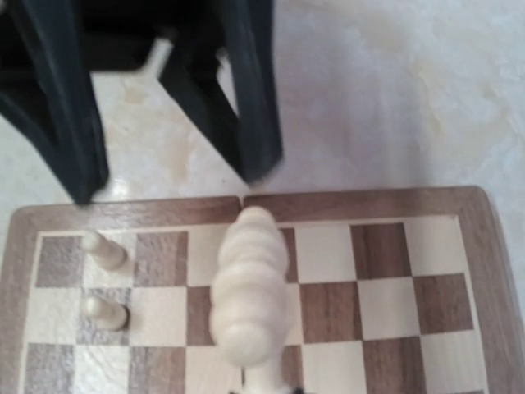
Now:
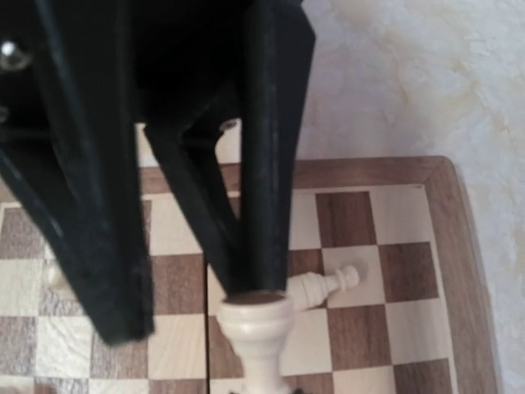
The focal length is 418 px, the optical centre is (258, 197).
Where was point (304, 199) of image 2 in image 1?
[339, 231]
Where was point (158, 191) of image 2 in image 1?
[194, 222]
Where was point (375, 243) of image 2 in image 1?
[409, 275]
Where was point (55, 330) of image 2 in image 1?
[93, 359]
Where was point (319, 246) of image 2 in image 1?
[354, 278]
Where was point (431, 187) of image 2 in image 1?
[464, 217]
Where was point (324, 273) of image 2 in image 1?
[359, 306]
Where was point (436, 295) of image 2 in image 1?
[471, 327]
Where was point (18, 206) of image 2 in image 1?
[55, 235]
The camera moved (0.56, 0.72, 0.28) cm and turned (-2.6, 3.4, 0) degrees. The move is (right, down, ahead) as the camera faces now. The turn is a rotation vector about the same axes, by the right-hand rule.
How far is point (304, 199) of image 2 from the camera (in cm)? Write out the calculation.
Same point in image 1: (339, 231)
Lens distortion: small
With the camera's turn undone = (339, 231) rotated by (2.6, -3.4, 0) degrees = (313, 212)
Parallax in y = 212 - 199 = 13 px
Pixels from centre = 212 - 197 = 15 px
Depth = (focal length * move down - pixels from centre * move ahead) / parallax = (418 * 0.72 - 15 * 0.28) / 13 = (300.96 - 4.2) / 13 = 296.76 / 13 = 22.8 cm
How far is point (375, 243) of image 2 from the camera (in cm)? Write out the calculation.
Same point in image 1: (409, 275)
Lens distortion: too large to triangulate
Estimated depth ≈ 21.3 cm
